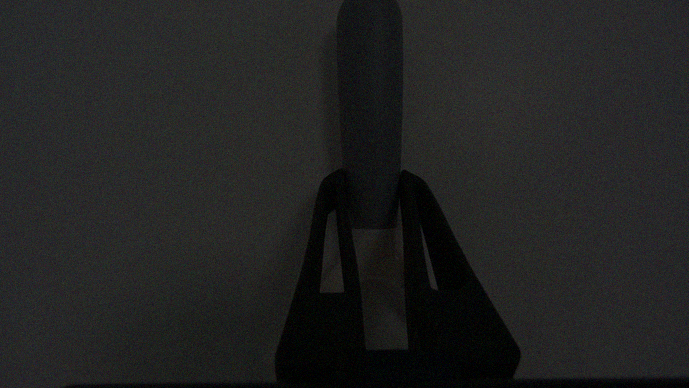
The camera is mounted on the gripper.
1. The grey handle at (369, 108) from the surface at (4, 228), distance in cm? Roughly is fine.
16 centimetres.
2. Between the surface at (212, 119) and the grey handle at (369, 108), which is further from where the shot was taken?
The surface at (212, 119).
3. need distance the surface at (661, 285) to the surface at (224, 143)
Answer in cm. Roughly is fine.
19 centimetres.
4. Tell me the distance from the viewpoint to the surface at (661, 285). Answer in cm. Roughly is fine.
14 centimetres.
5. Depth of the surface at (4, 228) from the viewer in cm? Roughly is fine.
14 centimetres.
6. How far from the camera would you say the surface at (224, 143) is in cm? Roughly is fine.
14 centimetres.
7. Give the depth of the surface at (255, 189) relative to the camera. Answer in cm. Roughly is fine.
14 centimetres.
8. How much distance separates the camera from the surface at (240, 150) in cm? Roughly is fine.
14 centimetres.
